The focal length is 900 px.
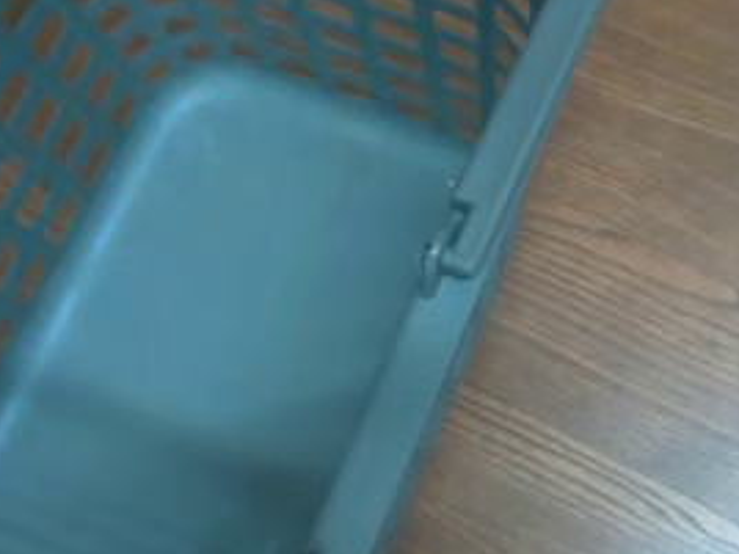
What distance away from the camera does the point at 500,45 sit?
0.397m

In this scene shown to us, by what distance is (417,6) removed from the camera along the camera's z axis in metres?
0.407

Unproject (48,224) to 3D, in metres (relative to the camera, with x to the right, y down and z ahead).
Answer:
(-0.167, -0.027, 0.535)

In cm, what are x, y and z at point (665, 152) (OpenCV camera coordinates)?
(18.1, -7.7, 53.3)

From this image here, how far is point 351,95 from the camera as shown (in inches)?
21.48

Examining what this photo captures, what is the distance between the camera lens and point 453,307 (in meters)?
0.217

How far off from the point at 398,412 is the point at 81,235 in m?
0.387

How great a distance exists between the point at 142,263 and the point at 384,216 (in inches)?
5.57

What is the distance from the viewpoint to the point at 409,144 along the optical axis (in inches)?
21.40

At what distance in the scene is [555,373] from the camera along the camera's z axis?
50.6cm

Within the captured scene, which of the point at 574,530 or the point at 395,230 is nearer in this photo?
the point at 574,530

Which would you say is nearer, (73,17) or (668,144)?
(73,17)

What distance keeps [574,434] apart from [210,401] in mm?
203

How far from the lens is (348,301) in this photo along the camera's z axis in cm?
52.5

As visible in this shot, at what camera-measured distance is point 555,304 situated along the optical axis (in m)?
0.519

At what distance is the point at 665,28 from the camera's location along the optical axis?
1.830ft

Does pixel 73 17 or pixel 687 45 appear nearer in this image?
pixel 73 17

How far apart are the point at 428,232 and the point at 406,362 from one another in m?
0.314

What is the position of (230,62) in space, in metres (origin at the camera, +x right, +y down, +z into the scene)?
(-0.077, -0.126, 0.569)

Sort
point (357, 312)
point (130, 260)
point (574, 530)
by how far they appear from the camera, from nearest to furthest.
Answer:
point (574, 530)
point (357, 312)
point (130, 260)

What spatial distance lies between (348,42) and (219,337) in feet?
0.587

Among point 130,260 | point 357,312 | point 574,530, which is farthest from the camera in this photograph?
point 130,260

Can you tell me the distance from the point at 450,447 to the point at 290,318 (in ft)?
0.382
